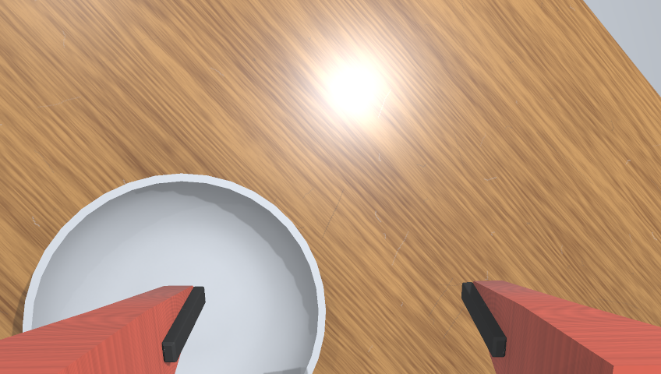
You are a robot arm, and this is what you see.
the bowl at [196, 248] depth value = 219 mm
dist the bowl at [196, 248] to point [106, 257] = 36 mm
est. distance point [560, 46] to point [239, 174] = 179 mm
